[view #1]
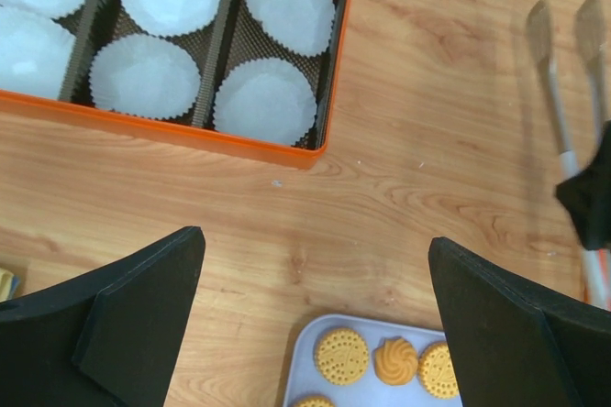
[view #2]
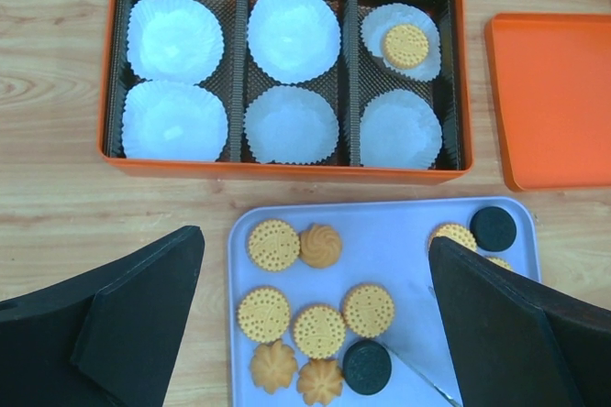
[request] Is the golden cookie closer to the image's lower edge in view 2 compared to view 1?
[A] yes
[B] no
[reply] B
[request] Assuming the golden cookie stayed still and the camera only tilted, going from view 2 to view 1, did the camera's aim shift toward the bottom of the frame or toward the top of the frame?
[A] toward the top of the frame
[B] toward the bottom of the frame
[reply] A
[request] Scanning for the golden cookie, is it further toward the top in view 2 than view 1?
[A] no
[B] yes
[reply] B
